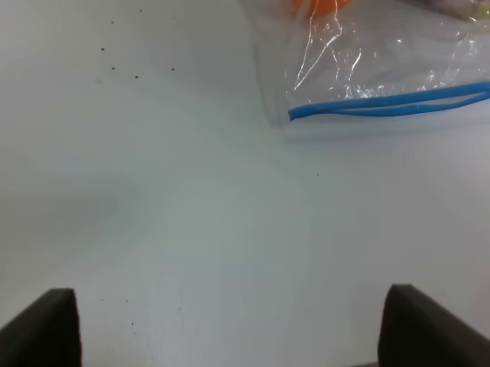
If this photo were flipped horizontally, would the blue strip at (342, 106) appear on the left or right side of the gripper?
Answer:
Left
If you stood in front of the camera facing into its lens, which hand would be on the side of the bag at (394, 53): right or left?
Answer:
Left
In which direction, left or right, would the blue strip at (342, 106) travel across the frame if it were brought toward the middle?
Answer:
Left
